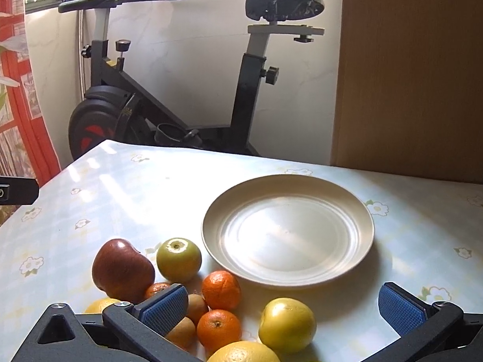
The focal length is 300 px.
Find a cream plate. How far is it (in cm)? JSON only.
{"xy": [288, 231], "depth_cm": 35.0}
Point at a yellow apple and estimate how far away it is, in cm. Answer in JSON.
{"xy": [287, 324], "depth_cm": 21.6}
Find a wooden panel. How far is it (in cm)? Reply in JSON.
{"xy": [426, 59], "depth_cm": 37.6}
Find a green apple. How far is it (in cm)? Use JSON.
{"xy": [178, 259], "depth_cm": 27.2}
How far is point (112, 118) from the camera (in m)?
0.88
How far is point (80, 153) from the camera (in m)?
1.02
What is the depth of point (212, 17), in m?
0.90
